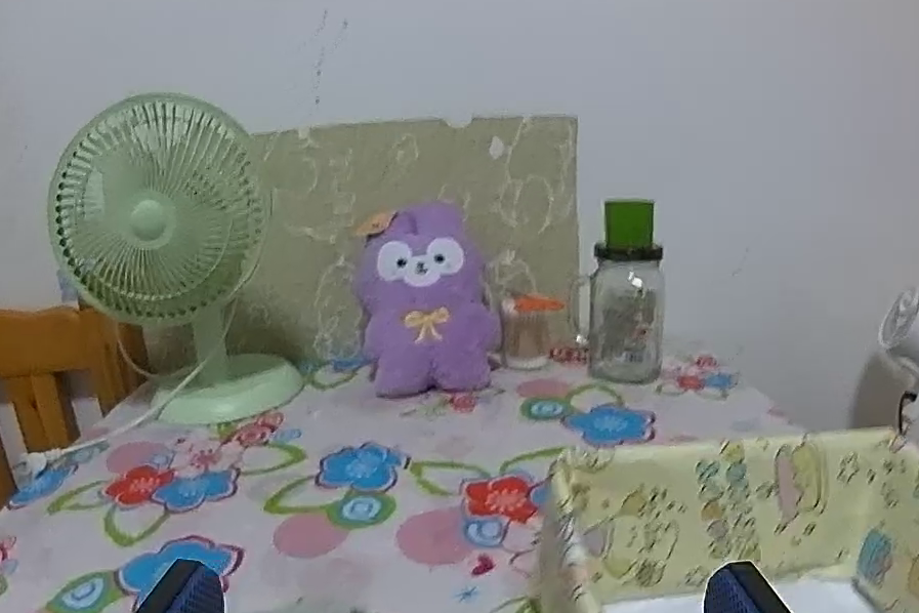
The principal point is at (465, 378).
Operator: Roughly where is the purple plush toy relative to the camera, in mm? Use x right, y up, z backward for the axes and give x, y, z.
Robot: (-32, 65, -625)
